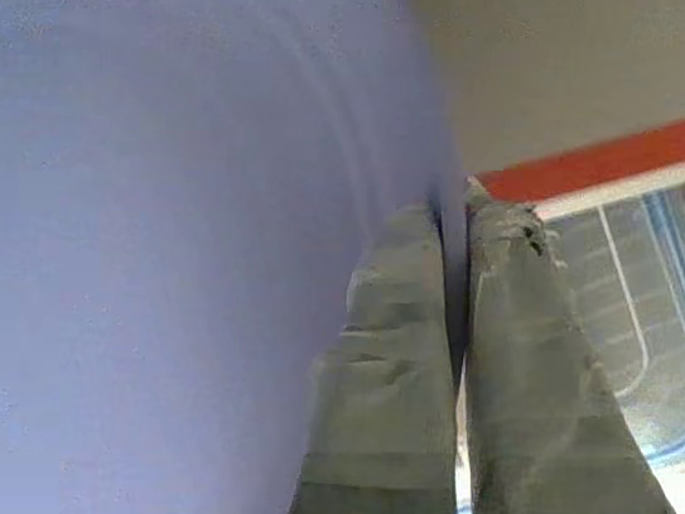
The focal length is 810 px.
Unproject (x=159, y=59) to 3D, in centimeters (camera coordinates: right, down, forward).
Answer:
(-4.0, -4.3, 18.2)

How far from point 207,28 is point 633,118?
0.094 m

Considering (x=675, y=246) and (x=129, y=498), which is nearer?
(x=129, y=498)

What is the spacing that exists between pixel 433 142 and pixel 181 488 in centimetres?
9.1

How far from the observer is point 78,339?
0.607 ft

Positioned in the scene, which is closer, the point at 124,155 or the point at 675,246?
the point at 124,155

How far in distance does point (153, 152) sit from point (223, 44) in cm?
2.9

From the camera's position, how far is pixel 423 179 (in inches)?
5.61

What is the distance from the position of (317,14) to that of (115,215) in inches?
2.58

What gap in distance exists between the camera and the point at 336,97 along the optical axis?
16.0 centimetres

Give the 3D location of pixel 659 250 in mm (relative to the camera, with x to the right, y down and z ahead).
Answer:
(144, -3, 365)

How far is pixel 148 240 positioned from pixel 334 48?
0.061 m

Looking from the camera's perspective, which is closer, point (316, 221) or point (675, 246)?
point (316, 221)

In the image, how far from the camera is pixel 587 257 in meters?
0.394

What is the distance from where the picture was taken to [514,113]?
0.591 feet

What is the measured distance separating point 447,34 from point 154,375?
10.1 centimetres

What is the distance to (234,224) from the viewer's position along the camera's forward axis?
6.94 inches

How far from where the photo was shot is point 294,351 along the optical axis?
0.552ft

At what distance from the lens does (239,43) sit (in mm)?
172

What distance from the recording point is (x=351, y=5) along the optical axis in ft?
0.498

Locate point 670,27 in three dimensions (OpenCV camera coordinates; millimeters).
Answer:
(73, -51, 179)
